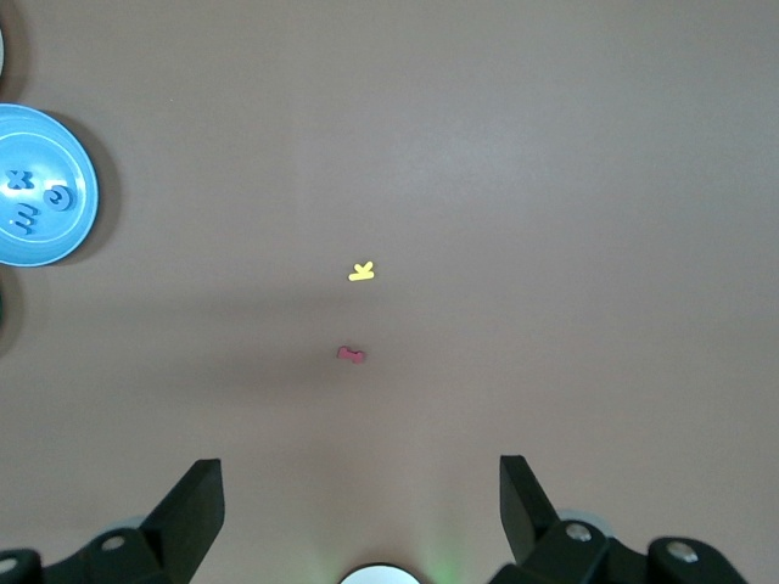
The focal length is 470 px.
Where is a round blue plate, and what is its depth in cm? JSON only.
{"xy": [46, 173], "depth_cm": 60.2}
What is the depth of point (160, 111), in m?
0.59
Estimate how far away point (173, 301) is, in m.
0.64
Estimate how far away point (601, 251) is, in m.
0.63
